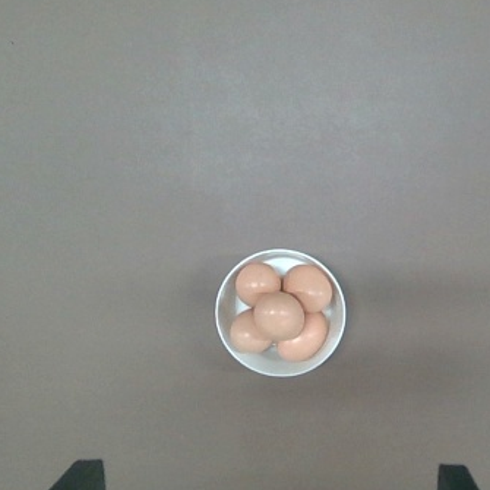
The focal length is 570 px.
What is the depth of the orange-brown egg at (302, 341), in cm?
52.0
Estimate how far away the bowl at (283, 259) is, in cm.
53.1
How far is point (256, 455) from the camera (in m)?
0.586
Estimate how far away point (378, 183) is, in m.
0.543
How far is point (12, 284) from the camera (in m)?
0.563
